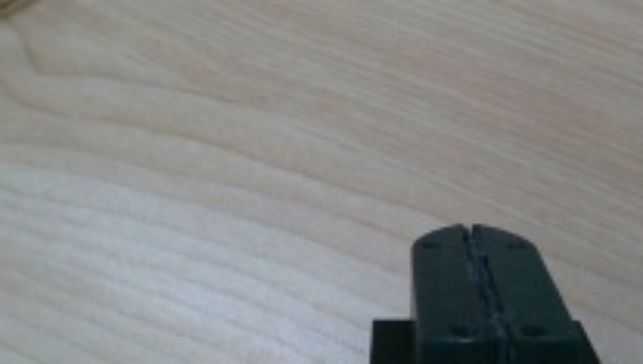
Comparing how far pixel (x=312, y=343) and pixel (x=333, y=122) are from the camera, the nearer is pixel (x=312, y=343).
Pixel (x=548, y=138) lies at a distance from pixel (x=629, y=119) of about 2.0 cm.
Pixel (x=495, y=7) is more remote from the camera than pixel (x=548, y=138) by 2.6 cm.
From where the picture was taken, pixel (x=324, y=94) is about 17.4 cm away.
